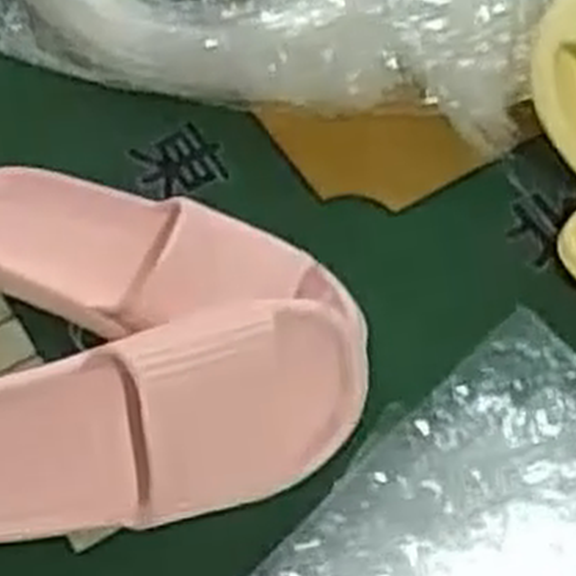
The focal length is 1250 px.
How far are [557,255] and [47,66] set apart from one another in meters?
0.348

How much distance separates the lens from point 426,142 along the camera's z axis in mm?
782

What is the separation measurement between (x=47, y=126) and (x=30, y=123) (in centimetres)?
1.1

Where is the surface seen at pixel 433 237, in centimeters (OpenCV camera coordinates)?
(9.0, -3.1, 76.8)

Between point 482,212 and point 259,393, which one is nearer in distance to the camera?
point 259,393

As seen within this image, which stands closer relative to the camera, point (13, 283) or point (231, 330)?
point (231, 330)

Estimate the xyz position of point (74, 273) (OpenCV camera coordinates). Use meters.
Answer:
(-0.124, -0.008, 0.729)

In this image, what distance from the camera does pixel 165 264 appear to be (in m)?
0.722

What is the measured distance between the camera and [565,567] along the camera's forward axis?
2.068 ft

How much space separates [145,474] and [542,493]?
0.206 meters

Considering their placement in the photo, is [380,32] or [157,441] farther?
[380,32]

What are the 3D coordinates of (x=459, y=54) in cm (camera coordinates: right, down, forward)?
(10.3, -14.0, 75.7)

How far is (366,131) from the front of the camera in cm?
78.7

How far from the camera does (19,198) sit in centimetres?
74.5

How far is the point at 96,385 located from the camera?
648 millimetres

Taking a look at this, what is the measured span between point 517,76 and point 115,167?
0.839ft

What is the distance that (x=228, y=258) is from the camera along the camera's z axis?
72.0cm

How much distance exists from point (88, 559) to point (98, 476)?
1.91 inches

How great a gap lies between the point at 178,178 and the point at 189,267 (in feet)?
0.285

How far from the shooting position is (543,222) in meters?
0.763

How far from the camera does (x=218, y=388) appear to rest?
640 mm
